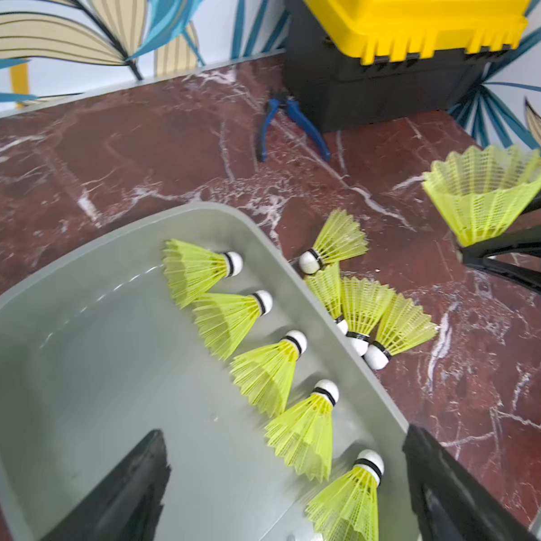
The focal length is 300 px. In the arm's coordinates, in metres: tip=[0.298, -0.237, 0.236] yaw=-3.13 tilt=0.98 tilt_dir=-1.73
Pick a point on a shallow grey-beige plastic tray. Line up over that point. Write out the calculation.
Shallow grey-beige plastic tray: pixel (86, 365)
Spot straight below the gripper: (228, 443)
Gap right in the image ≈ -0.136 m
Gap up in the image ≈ 0.061 m
Image right, in the arm's axes = (cos(yaw), sin(yaw)) = (cos(-3.13), sin(-3.13)) = (-1.000, -0.012)
Image up, in the arm's axes = (-sin(yaw), cos(yaw)) = (0.012, -1.000)
Move = gap right × image right + gap up × image up = -0.136 × (-1.000, -0.012) + 0.061 × (0.012, -1.000) = (0.137, -0.059) m
Target = tip + move = (0.298, -0.237) + (0.137, -0.059) = (0.435, -0.296) m
Distance to move = √(0.137² + (-0.059)²) = 0.149 m
Lined up before the move (within 0.02 m)? 0.149 ≥ 0.02, so no
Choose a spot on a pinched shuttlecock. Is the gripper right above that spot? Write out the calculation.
Pinched shuttlecock: pixel (480, 196)
Spot straight below the gripper: (228, 443)
Gap right in the image ≈ 0.130 m
Gap up in the image ≈ 0.127 m
Image right, in the arm's axes = (cos(yaw), sin(yaw)) = (cos(-3.13), sin(-3.13)) = (-1.000, -0.012)
Image up, in the arm's axes = (-sin(yaw), cos(yaw)) = (0.012, -1.000)
Move = gap right × image right + gap up × image up = 0.130 × (-1.000, -0.012) + 0.127 × (0.012, -1.000) = (-0.128, -0.129) m
Target = tip + move = (0.298, -0.237) + (-0.128, -0.129) = (0.170, -0.366) m
Distance to move = √((-0.128)² + (-0.129)²) = 0.182 m
Lined up (within 0.02 m)? 0.182 ≥ 0.02, so no
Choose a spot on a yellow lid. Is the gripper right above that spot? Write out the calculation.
Yellow lid: pixel (393, 29)
Spot straight below the gripper: (228, 443)
Gap right in the image ≈ 0.150 m
Gap up in the image ≈ 0.411 m
Image right, in the arm's axes = (cos(yaw), sin(yaw)) = (cos(-3.13), sin(-3.13)) = (-1.000, -0.012)
Image up, in the arm's axes = (-sin(yaw), cos(yaw)) = (0.012, -1.000)
Move = gap right × image right + gap up × image up = 0.150 × (-1.000, -0.012) + 0.411 × (0.012, -1.000) = (-0.145, -0.413) m
Target = tip + move = (0.298, -0.237) + (-0.145, -0.413) = (0.153, -0.650) m
Distance to move = √((-0.145)² + (-0.413)²) = 0.438 m
Lined up (within 0.02 m)? 0.438 ≥ 0.02, so no
